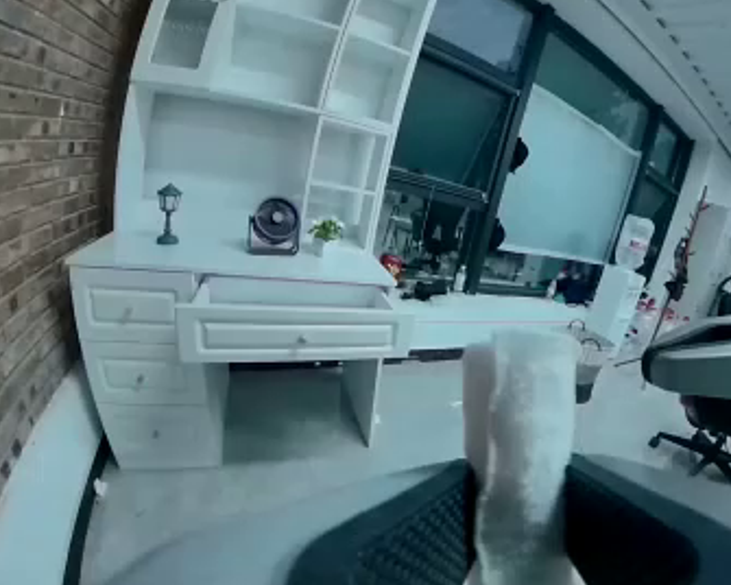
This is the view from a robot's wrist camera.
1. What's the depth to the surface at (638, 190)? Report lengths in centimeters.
239cm
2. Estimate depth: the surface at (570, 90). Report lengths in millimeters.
1985mm
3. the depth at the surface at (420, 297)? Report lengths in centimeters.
206cm
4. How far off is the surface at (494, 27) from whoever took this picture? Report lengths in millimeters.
1721mm
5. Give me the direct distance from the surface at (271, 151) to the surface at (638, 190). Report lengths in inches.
125in
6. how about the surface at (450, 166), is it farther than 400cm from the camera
no
